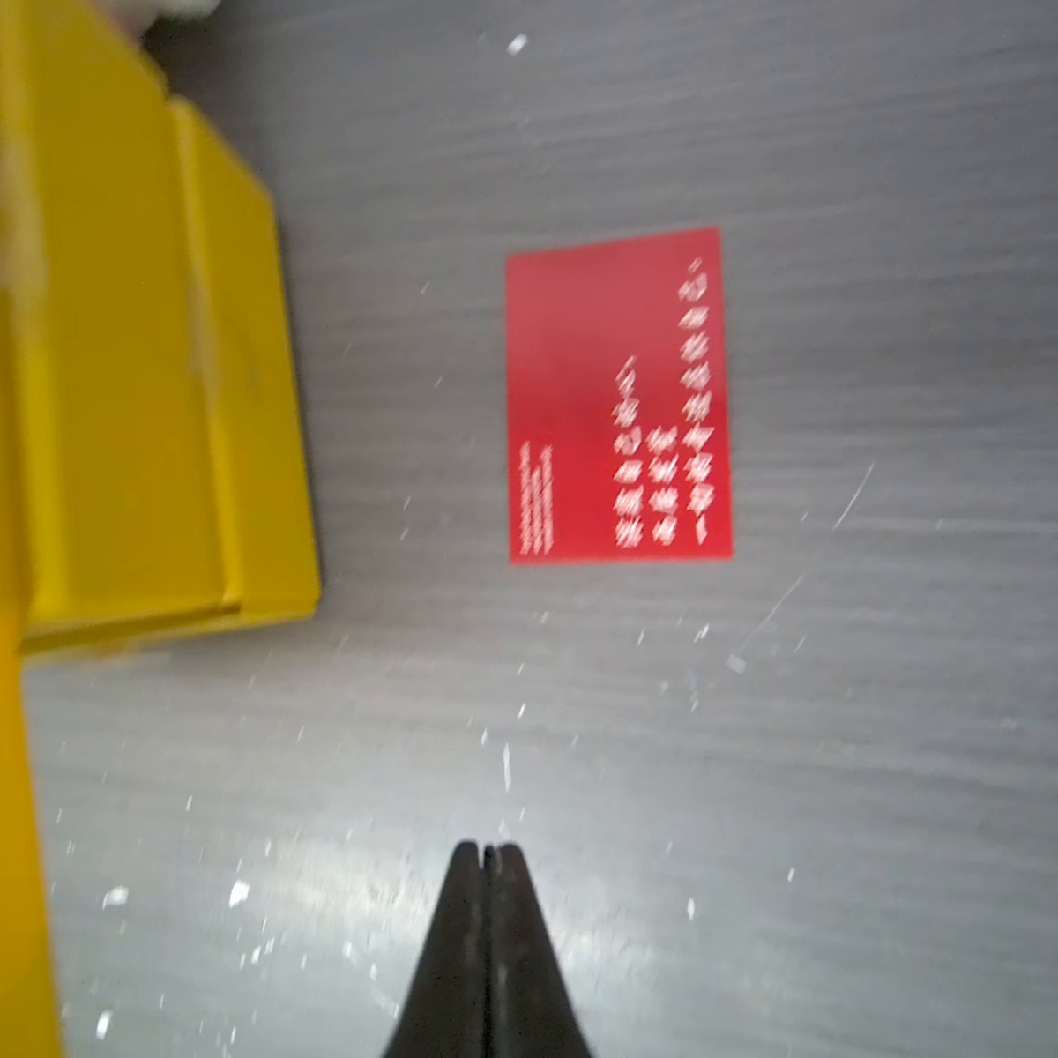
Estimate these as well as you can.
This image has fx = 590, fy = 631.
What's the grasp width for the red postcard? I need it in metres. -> 0.099
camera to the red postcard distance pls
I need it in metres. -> 0.275
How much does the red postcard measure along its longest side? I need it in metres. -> 0.139
